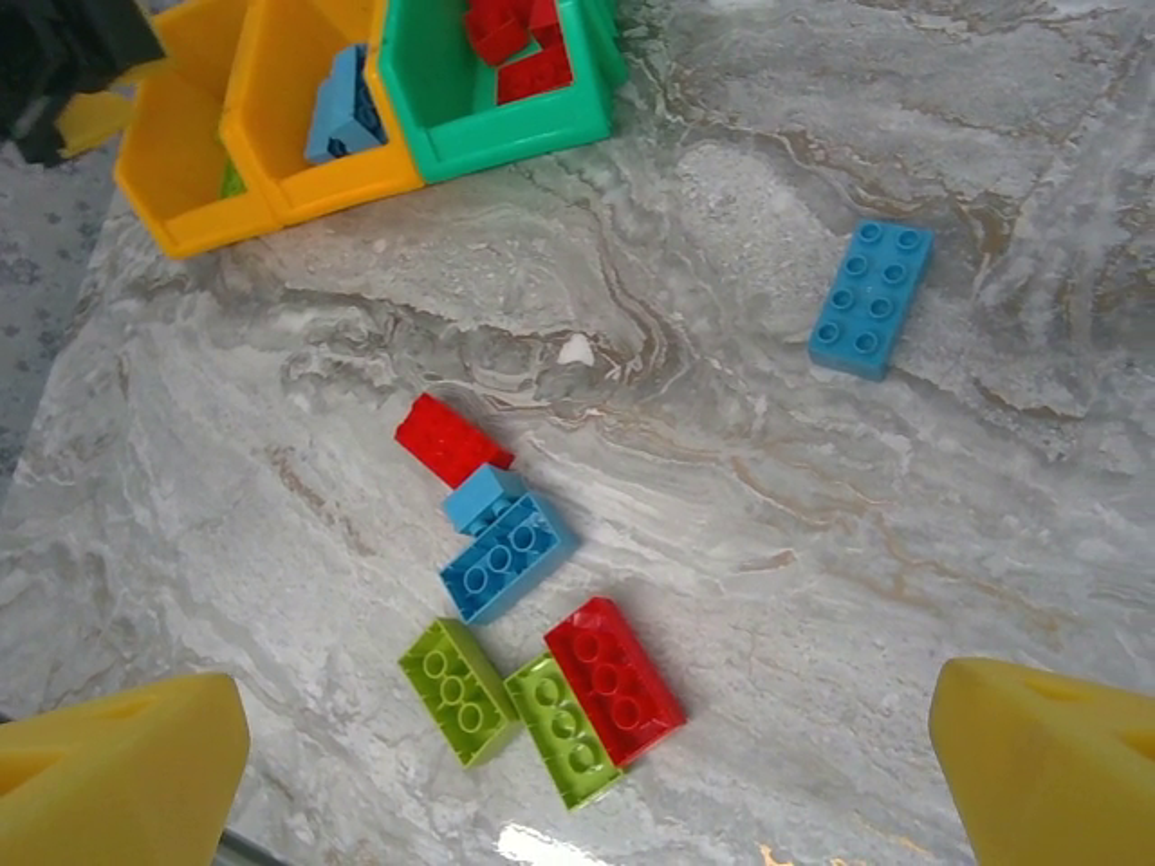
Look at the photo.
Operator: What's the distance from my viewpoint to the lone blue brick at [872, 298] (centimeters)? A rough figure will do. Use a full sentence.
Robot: The lone blue brick at [872, 298] sits 30 cm from the camera.
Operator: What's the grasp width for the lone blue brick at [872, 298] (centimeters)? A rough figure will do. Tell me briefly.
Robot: The lone blue brick at [872, 298] is roughly 3 cm across.
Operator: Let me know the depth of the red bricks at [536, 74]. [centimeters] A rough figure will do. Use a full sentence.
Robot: In camera coordinates, the red bricks at [536, 74] has a depth of 41 cm.
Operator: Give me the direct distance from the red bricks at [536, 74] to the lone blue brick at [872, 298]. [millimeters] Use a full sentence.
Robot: The actual distance between the red bricks at [536, 74] and the lone blue brick at [872, 298] is close to 241 mm.
